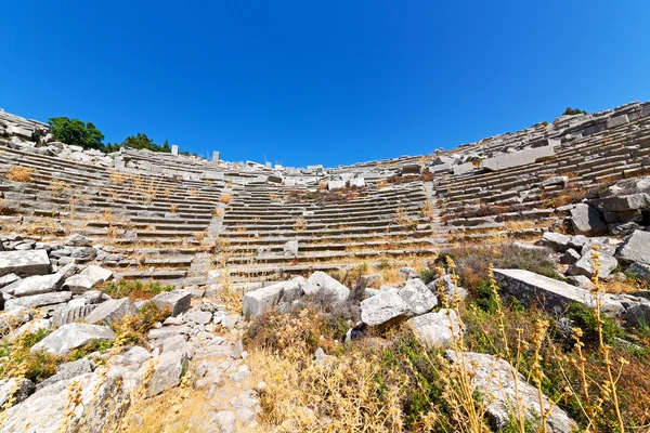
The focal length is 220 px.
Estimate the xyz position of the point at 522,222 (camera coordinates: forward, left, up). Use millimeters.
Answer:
(7129, -6351, -191)

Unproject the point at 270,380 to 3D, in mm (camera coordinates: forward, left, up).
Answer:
(2523, 622, -1866)

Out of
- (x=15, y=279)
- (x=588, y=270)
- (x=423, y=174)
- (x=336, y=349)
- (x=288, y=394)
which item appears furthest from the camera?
(x=423, y=174)

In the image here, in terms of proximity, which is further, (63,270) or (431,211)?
(431,211)

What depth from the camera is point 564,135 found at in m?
12.9

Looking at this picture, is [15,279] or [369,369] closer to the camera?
[369,369]

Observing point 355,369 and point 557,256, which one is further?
point 557,256

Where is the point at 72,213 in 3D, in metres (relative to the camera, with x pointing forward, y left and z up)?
(7.78, 8.87, 0.09)

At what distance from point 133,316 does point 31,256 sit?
377 cm

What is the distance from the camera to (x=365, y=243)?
827 cm

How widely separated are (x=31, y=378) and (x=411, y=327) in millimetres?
4778

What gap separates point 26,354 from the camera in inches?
109

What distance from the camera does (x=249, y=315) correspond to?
14.5ft

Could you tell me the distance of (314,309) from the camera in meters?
4.09

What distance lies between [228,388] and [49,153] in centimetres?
1686

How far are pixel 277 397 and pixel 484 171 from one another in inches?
557

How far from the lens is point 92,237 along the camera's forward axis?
7254mm

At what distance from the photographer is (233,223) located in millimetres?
10141

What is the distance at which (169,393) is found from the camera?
252 centimetres

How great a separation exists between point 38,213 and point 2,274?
369cm

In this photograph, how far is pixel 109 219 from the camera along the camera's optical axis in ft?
27.1

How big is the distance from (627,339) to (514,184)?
28.1 ft

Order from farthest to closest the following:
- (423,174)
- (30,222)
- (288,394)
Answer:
(423,174) > (30,222) > (288,394)
